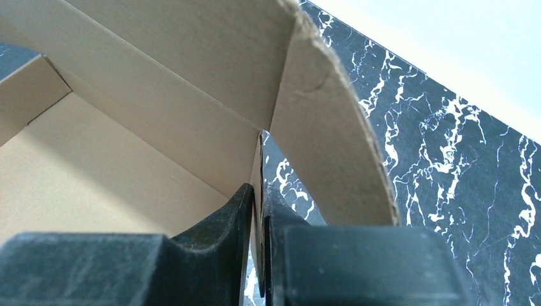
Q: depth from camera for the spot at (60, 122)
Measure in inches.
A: 12.4 inches
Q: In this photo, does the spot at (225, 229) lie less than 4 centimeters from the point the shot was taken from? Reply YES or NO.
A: NO
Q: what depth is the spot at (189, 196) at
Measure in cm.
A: 31.1 centimeters
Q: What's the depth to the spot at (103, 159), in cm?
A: 30.8 centimeters
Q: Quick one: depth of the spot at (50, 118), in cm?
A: 31.3 centimeters
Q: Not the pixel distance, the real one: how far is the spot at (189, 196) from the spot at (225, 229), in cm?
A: 24.4 centimeters
